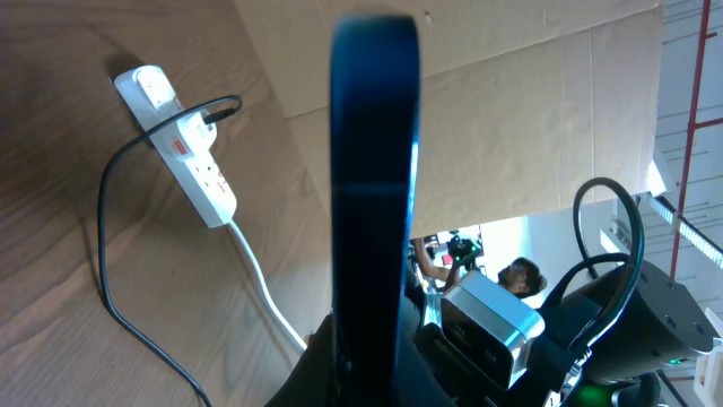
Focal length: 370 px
* **the spot at x=48, y=337 depth from viewpoint:** 27.1 centimetres
* **z offset the spot at x=211, y=94 from the spot at x=87, y=260:** 26.6 centimetres
* **camera range to the spot at x=506, y=213:** 95.1 centimetres
* **camera-to-spot at x=322, y=383 distance:** 6.0 centimetres
* **proximity winner the spot at x=497, y=71 vs the spot at x=218, y=377:** the spot at x=218, y=377
